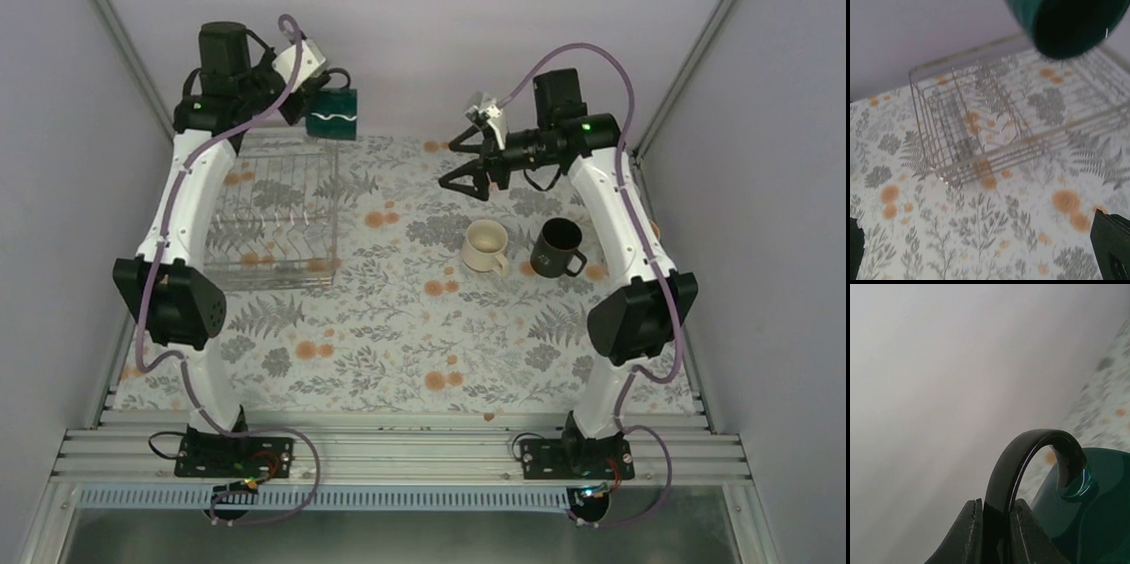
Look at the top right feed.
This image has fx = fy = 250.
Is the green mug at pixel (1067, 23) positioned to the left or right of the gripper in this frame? right
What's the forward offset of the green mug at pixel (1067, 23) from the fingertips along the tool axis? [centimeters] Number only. 19.2
